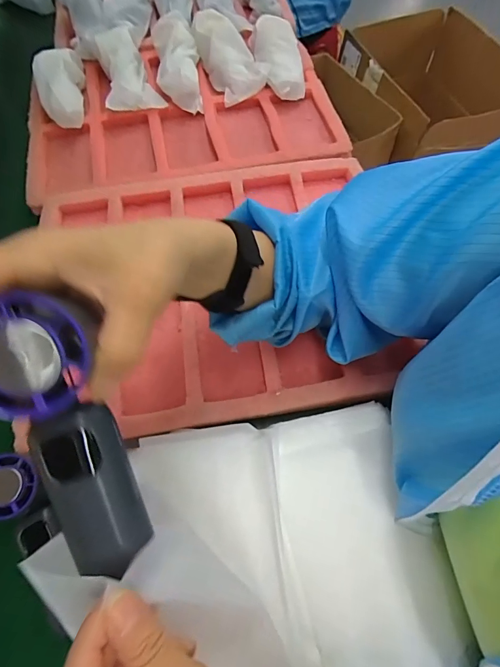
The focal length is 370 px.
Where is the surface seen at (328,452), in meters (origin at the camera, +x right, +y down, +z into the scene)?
(0.071, 0.108, 0.339)

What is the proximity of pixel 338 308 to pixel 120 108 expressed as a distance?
1.580ft

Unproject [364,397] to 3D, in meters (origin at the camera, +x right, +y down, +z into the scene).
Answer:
(0.114, 0.064, 0.374)

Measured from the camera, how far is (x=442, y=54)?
4.237 feet

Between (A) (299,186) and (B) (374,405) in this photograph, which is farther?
(A) (299,186)

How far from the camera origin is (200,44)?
0.608 meters

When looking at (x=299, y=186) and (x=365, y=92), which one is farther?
(x=365, y=92)

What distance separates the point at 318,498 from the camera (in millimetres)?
321

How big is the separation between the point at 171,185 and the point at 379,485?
42.5 centimetres

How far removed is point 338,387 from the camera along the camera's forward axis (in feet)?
1.238

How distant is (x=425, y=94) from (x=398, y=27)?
305mm

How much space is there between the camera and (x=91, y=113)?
0.584 meters

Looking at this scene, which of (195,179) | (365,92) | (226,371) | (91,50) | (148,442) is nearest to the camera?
(148,442)

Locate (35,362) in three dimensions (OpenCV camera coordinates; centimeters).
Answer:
(-9.0, 1.2, 15.6)

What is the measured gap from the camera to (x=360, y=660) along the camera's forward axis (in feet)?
0.899

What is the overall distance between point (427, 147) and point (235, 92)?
25.91 inches

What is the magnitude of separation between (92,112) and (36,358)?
0.578 metres

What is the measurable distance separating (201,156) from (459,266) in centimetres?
43.3

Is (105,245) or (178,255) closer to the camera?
(105,245)

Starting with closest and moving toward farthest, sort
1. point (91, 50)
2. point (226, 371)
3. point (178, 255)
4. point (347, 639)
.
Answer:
point (178, 255) < point (347, 639) < point (226, 371) < point (91, 50)

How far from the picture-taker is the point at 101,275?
184mm

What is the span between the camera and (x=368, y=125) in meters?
1.076

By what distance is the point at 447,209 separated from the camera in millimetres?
248
